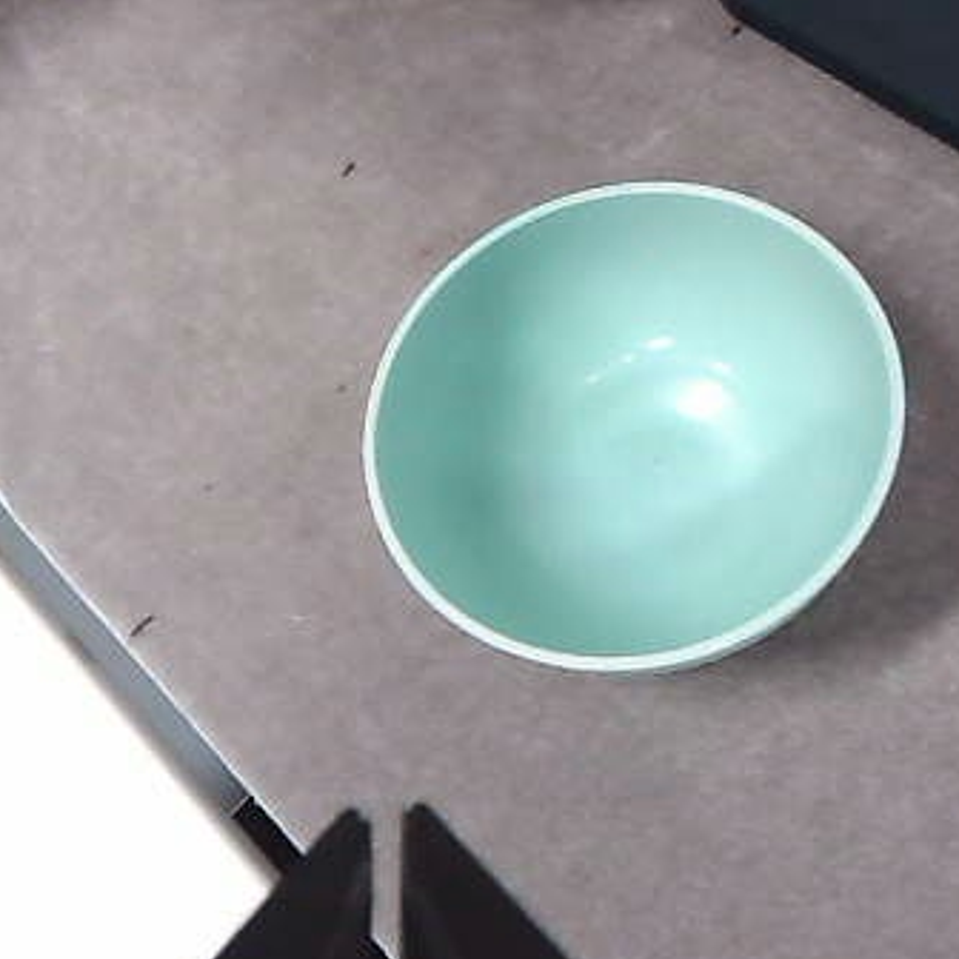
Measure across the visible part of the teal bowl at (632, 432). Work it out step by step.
Actual size ≈ 12.2 cm
Opposite edges: (366, 426), (900, 426)
Apparent size = 900 - 366 = 534 px
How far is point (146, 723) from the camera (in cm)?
36.7
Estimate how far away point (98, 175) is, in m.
0.441
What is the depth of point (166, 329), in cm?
41.0
